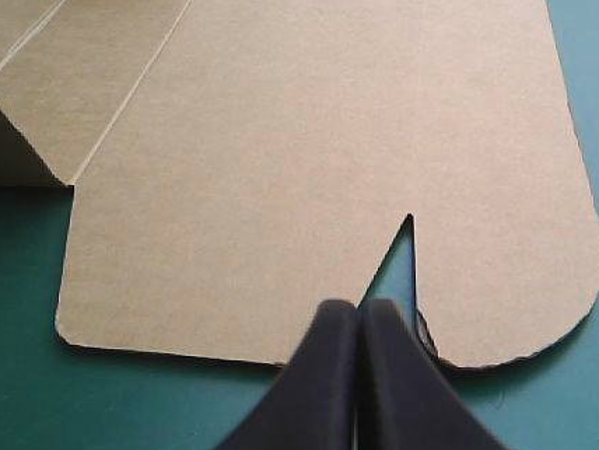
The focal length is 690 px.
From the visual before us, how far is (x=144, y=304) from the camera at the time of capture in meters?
0.329

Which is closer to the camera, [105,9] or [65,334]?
[65,334]

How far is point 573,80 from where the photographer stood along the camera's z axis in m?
0.460

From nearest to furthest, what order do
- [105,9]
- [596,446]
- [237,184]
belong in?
[596,446] < [237,184] < [105,9]

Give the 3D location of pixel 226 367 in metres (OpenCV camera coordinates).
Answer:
(-0.031, 0.061, 0.306)

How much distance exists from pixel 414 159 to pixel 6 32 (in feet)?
1.000

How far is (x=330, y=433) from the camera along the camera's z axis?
8.0 cm

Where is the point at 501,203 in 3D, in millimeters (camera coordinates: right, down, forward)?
(111, -11, 375)

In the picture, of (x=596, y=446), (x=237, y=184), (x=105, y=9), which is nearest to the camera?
(x=596, y=446)

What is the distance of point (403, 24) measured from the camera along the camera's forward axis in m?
0.517

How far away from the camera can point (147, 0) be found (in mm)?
531

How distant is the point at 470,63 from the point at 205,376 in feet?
0.971

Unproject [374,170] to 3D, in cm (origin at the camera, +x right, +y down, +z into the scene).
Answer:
(4.3, -3.2, 39.9)

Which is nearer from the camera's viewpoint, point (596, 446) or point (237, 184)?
point (596, 446)

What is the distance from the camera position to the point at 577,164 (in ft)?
1.299

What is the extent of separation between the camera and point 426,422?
8.2 cm

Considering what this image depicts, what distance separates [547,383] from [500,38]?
29.4 centimetres

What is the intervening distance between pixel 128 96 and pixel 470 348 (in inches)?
10.53

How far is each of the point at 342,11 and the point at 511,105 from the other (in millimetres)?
165

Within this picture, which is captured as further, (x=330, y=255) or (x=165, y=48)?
(x=165, y=48)

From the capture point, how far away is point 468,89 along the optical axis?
17.91 inches

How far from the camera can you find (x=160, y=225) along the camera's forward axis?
14.38 inches

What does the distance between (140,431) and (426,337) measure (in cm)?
12.5
